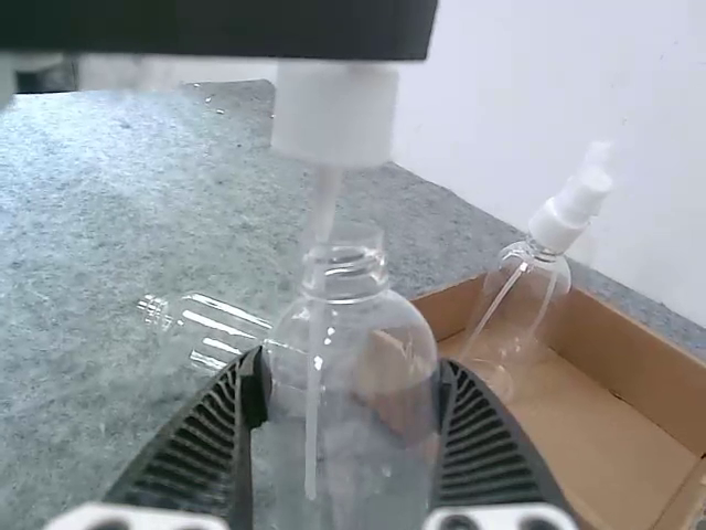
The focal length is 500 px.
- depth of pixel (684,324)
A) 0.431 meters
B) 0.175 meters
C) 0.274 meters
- A
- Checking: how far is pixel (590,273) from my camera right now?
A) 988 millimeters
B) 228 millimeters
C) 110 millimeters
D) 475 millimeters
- D
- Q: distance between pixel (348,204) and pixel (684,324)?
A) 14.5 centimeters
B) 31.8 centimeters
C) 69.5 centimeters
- B
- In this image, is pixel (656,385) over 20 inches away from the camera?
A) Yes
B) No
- B
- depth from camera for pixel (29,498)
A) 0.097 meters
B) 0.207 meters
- B
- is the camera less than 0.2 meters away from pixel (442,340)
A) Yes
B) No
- B
